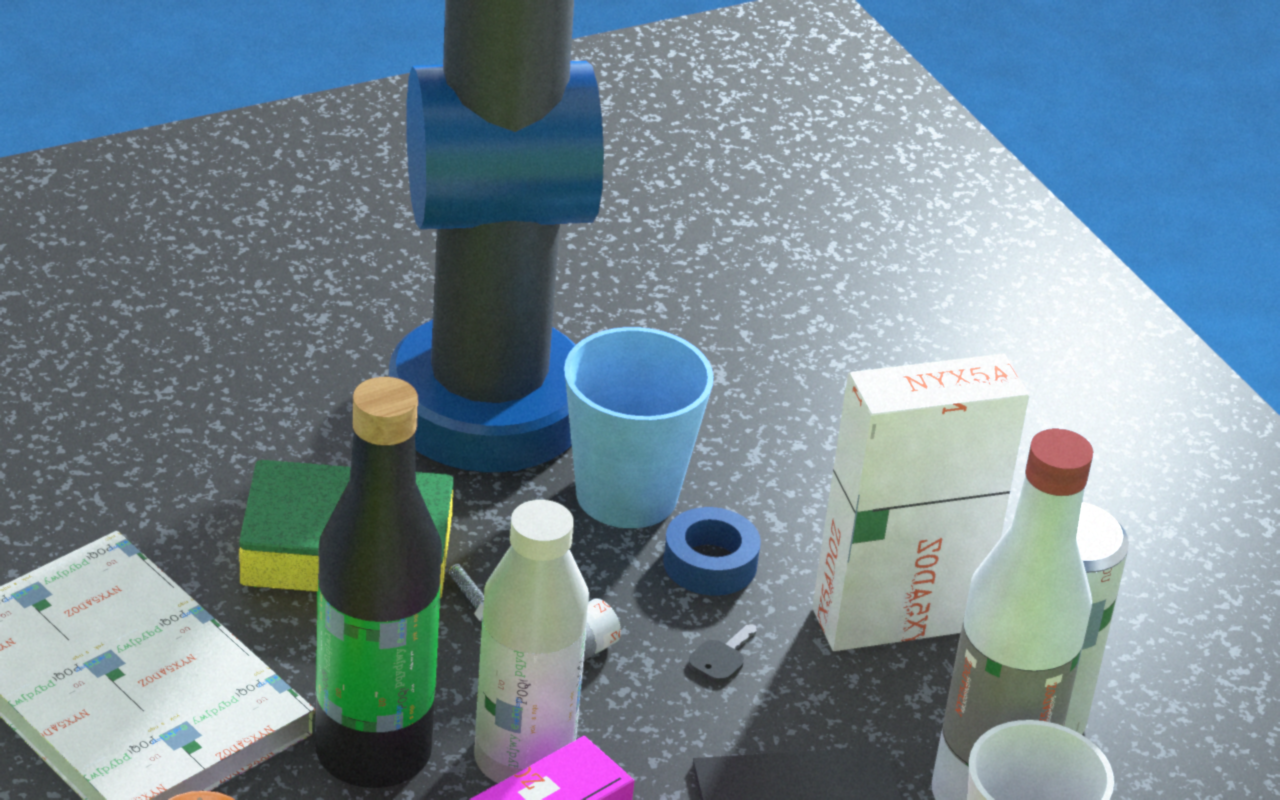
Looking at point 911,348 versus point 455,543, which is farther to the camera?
point 911,348

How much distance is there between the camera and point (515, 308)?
1.711 meters

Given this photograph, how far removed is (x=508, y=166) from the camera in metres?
1.639

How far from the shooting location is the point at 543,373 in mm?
1762

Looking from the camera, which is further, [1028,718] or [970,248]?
[970,248]

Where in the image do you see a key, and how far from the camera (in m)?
(720, 657), 1.645 m

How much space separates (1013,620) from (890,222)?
1.810 feet

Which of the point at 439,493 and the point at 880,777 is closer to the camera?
the point at 880,777

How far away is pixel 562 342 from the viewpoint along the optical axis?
1799 mm

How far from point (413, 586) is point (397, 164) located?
57.1 centimetres

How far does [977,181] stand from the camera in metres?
2.028

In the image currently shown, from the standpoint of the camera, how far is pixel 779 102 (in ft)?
6.840

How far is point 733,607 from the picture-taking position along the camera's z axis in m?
1.683

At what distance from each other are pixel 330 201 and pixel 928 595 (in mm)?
518

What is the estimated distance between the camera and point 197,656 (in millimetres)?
1594

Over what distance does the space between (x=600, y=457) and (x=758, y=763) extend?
0.208 metres

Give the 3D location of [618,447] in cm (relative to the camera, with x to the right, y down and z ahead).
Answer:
(-1.2, 2.6, 168.1)

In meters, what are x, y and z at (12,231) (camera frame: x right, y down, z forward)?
(-0.390, -0.105, 1.901)
